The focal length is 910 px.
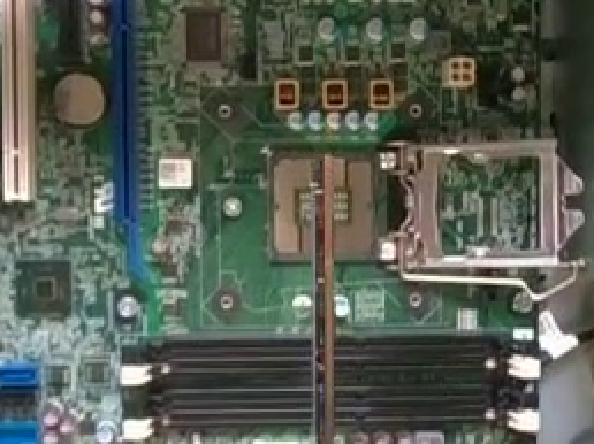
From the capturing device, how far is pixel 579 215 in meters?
0.339

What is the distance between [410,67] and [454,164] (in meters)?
0.042

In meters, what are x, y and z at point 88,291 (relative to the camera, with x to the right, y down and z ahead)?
(-0.082, 0.027, 0.355)

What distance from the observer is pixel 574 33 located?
0.352 m

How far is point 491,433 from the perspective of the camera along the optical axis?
0.368m

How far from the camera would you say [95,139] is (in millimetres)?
354

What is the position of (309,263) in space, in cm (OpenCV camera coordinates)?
(0.5, 1.6, 36.0)

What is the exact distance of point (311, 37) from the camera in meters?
0.358

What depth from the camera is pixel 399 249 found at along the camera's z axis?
0.358 m

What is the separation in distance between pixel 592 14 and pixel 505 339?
4.97 inches

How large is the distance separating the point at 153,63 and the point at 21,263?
94mm

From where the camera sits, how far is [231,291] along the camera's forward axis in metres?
0.358

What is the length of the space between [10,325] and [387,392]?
15.1 centimetres

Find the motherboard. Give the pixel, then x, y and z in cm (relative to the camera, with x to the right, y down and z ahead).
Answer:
(215, 143), at (-3.2, -3.0, 35.7)

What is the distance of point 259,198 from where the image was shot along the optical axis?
0.358m
